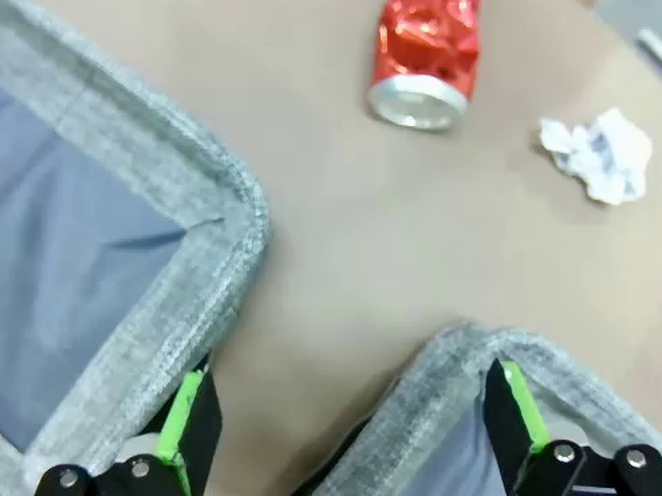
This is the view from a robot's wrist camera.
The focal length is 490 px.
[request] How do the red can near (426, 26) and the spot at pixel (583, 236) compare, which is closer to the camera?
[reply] The closer one is the red can near (426, 26).
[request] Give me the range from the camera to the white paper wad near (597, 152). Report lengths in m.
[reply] About 0.261m.
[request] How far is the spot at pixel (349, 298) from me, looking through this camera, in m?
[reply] About 0.252m from the camera.
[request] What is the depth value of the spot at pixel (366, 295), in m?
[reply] Roughly 0.254m from the viewpoint.
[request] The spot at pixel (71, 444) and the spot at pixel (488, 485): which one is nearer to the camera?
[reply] The spot at pixel (71, 444) sits closer.
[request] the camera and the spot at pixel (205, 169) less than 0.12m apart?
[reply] no
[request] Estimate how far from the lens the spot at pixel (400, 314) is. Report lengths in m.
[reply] Maybe 0.255m.
